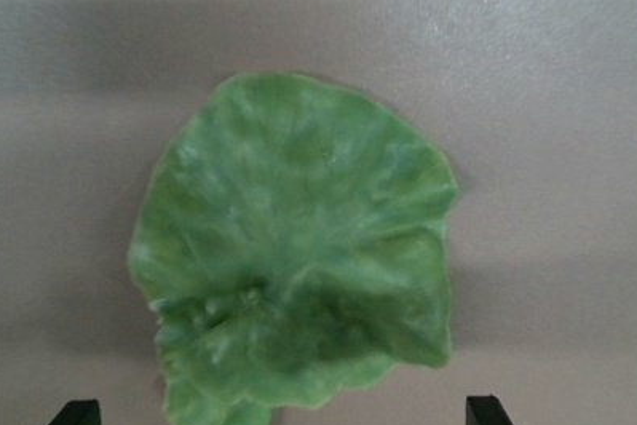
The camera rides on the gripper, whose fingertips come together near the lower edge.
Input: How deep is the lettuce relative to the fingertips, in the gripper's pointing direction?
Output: 48 millimeters
